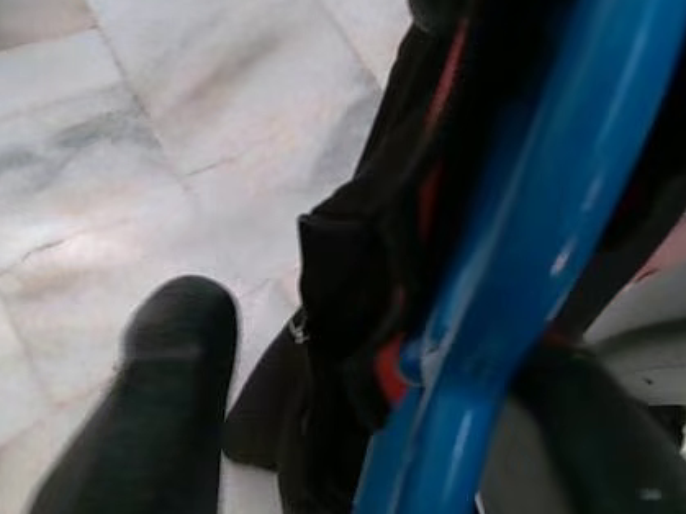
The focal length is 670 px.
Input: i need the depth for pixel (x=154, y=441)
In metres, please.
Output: It's about 0.068 m away.
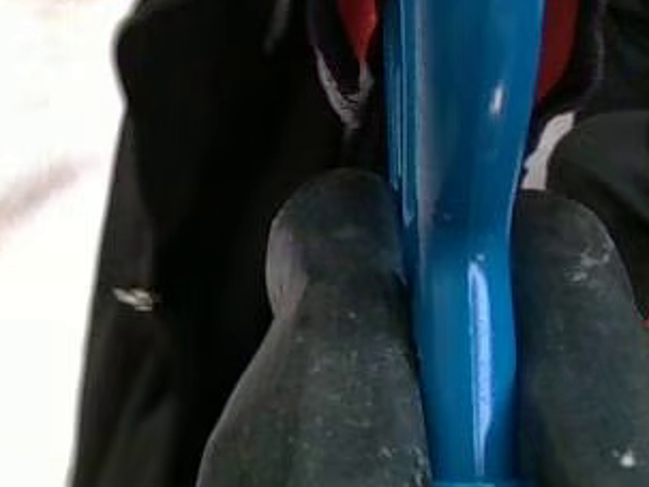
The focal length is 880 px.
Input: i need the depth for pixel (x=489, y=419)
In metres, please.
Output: It's about 0.066 m away.
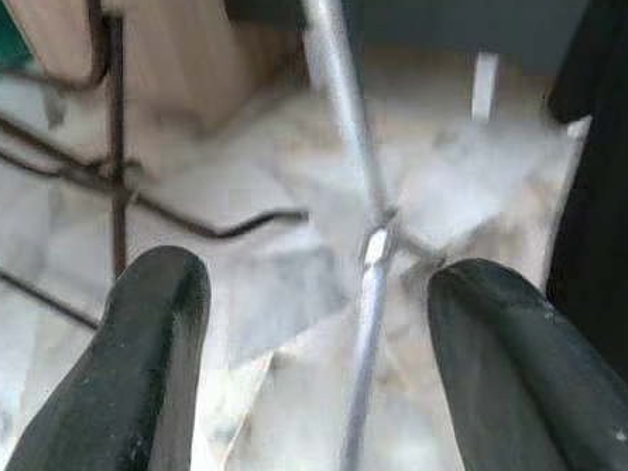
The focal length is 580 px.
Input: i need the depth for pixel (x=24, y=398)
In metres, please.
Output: It's about 0.940 m away.
